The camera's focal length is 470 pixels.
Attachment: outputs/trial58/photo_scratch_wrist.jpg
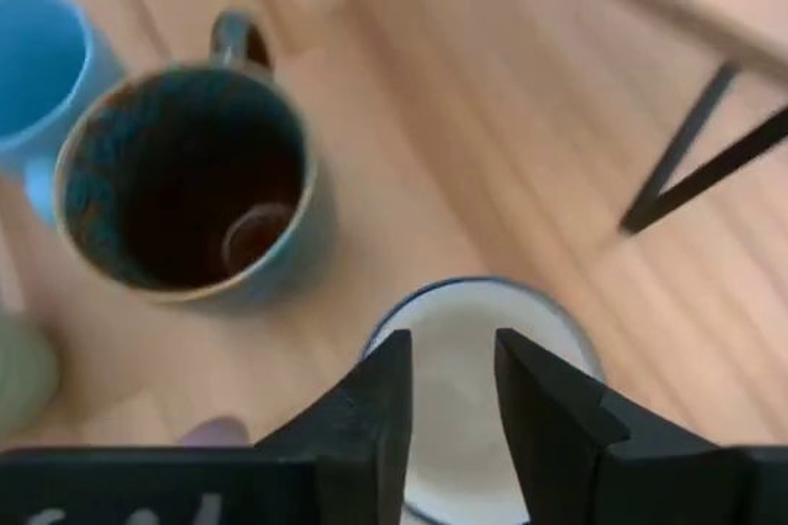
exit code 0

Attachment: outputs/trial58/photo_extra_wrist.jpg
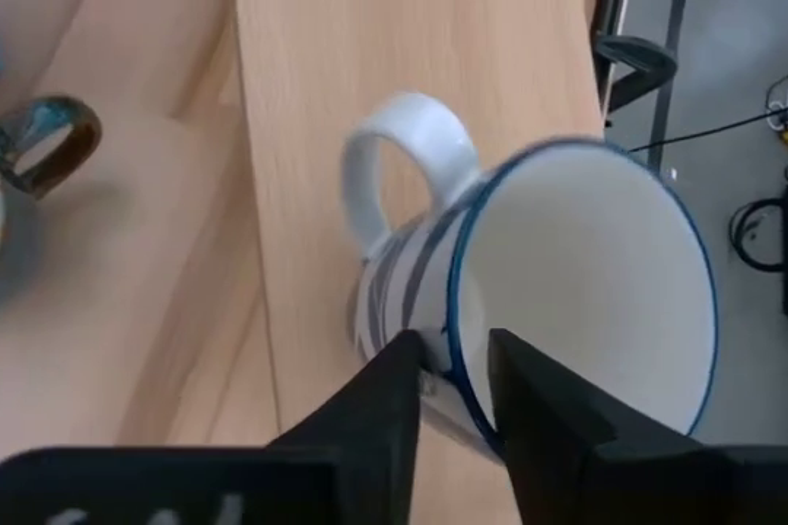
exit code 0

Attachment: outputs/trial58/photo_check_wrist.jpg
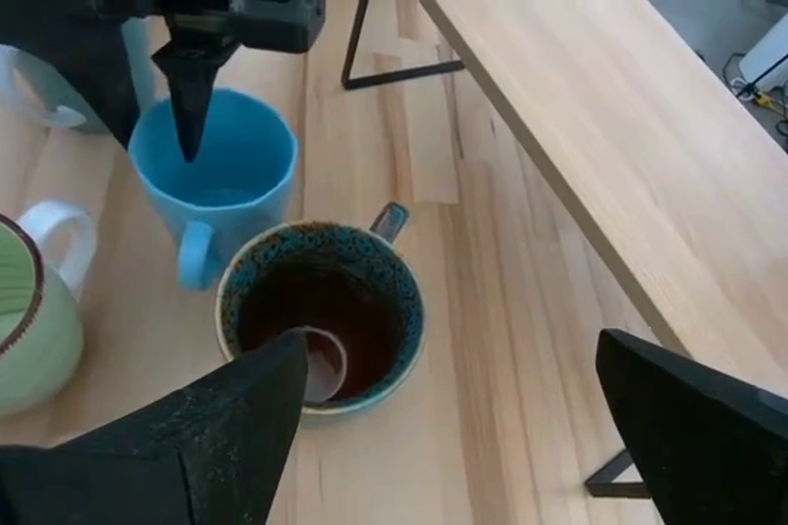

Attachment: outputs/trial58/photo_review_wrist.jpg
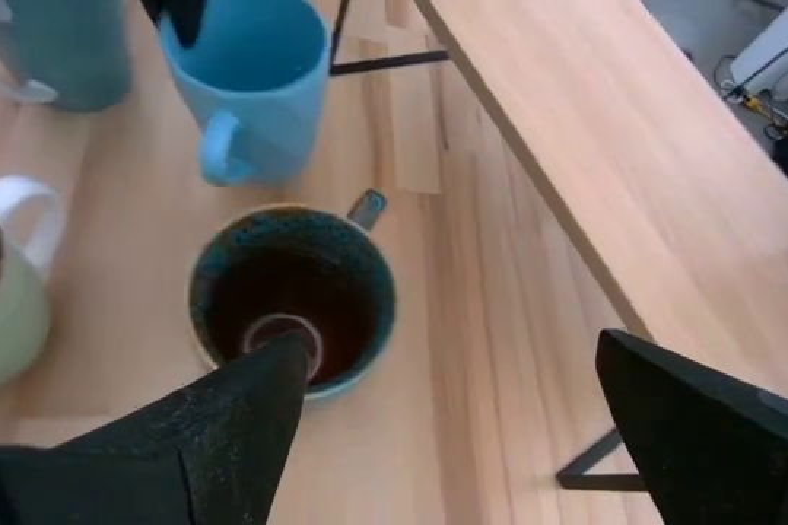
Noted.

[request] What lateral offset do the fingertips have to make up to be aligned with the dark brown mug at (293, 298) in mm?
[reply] left: 87 mm
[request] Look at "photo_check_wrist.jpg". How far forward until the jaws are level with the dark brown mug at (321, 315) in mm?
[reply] 184 mm
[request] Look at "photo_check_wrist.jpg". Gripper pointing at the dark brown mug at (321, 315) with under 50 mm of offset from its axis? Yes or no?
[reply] no
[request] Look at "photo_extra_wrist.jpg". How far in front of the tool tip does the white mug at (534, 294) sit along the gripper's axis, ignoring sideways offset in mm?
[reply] 43 mm
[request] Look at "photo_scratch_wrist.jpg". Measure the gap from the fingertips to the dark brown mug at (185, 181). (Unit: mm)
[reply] 181 mm
